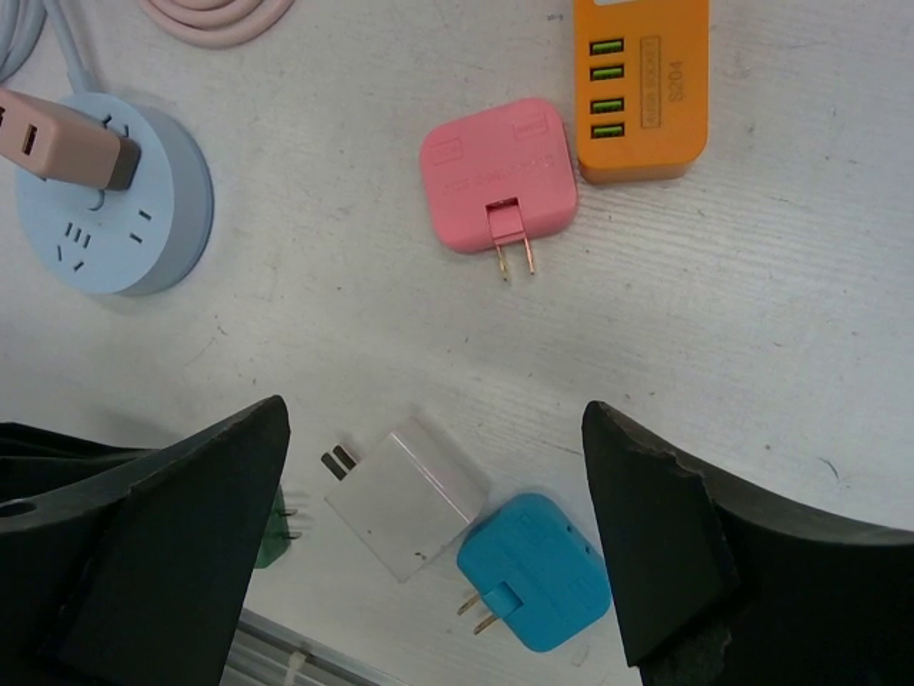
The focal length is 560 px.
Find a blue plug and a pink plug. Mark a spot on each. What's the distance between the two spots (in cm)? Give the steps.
Blue plug: at (529, 563), depth ≈ 26.1 cm
Pink plug: at (496, 165), depth ≈ 24.2 cm
Difference across the image ≈ 18.1 cm
Depth difference = 26.1 − 24.2 = 1.9 cm
Distance = √(difference across the image² + depth difference²) = √(18.1² + 1.9²) = 18.2 cm
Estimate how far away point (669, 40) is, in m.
0.206
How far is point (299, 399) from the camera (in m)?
0.299
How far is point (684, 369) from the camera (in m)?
0.249
